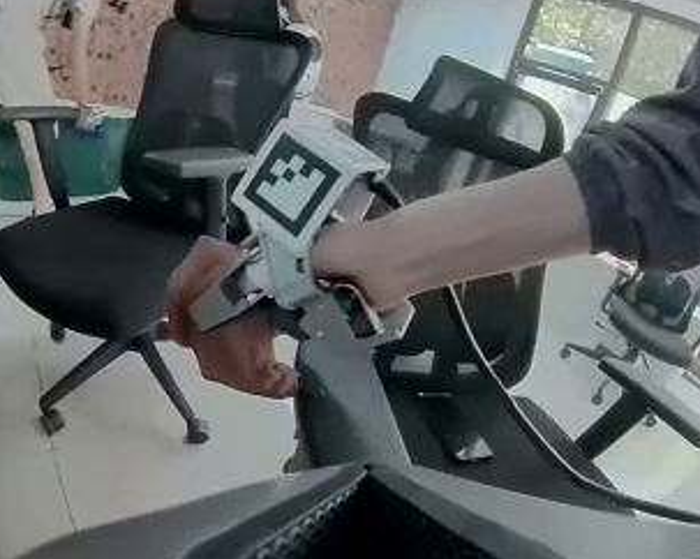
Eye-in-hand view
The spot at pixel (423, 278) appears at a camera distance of twenty-three centimetres.
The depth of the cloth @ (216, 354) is twenty-nine centimetres.
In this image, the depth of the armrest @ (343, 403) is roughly twenty-eight centimetres.
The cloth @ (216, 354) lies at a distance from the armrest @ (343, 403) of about twelve centimetres.
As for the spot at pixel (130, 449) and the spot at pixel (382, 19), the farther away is the spot at pixel (382, 19).
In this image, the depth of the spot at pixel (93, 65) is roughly two hundred one centimetres.
